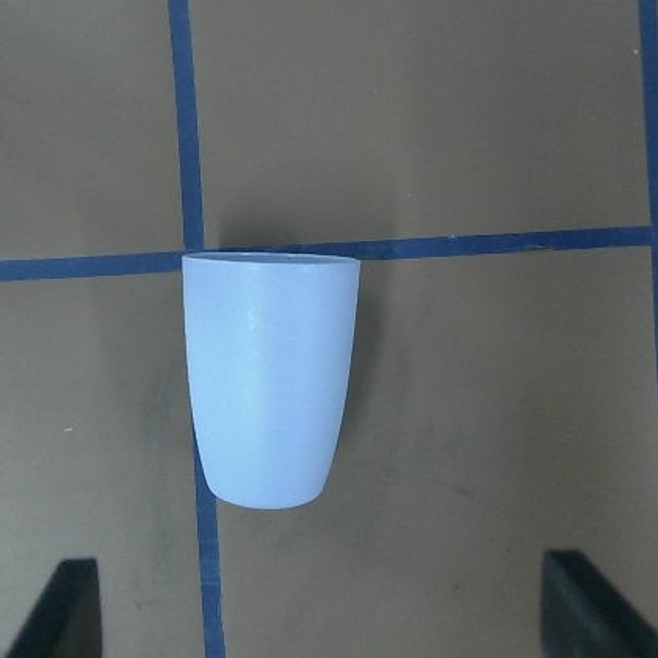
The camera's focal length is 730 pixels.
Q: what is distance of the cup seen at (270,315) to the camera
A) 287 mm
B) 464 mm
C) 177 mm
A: A)
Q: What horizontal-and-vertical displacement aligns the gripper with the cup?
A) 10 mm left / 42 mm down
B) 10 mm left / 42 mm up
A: B)
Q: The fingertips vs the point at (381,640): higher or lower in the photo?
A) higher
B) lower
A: A)
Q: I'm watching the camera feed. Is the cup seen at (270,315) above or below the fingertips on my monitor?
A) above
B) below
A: A)
